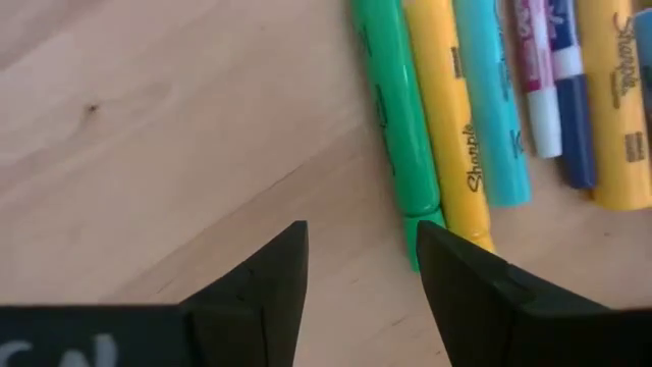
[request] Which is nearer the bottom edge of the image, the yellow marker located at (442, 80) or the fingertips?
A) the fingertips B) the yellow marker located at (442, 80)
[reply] A) the fingertips
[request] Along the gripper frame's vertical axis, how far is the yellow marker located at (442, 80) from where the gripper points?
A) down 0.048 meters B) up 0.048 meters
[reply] B) up 0.048 meters
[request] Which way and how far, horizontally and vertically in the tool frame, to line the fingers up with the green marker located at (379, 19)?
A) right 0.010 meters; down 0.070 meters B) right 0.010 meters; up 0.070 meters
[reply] B) right 0.010 meters; up 0.070 meters
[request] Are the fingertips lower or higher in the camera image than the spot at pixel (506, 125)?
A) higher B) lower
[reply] B) lower
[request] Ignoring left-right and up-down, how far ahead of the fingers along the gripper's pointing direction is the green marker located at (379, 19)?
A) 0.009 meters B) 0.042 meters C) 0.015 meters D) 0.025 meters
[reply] B) 0.042 meters
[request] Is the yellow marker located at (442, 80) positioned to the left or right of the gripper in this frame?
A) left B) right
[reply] B) right
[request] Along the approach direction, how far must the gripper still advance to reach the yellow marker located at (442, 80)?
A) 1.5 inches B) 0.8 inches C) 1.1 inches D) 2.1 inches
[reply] A) 1.5 inches
